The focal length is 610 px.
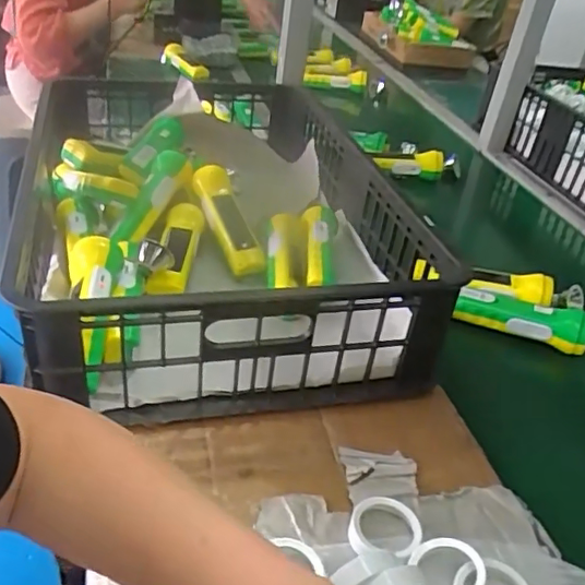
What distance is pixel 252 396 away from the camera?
0.56m

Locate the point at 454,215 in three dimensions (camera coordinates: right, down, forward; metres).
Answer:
(0.330, -0.157, 1.248)

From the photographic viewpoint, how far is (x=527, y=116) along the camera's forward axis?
47.46 inches

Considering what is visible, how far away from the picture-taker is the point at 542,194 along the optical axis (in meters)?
1.13

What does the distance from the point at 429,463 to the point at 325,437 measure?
0.09m

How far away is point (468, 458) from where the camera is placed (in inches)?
21.55

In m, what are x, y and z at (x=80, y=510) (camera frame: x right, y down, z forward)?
(-0.111, 0.114, 0.315)

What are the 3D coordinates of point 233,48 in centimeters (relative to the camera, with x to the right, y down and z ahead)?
(-15.2, -62.4, 155.3)

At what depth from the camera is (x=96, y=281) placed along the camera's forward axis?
22.35 inches

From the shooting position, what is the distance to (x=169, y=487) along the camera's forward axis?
12.67 inches

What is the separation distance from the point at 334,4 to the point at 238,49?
1138 millimetres

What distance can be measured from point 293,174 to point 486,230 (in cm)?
48.4

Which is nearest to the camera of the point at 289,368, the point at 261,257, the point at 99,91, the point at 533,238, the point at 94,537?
the point at 94,537

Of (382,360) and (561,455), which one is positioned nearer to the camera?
(382,360)

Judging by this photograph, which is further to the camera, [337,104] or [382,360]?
[337,104]

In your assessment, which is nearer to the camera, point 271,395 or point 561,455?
point 271,395

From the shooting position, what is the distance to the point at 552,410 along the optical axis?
0.91 meters

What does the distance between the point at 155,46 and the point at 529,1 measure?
3.028 feet

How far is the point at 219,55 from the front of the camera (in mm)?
1539

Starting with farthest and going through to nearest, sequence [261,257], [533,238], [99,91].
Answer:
[533,238]
[99,91]
[261,257]

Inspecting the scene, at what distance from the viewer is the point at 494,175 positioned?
48.81 inches

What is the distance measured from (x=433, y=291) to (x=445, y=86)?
1352mm

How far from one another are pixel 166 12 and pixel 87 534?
163.8 centimetres
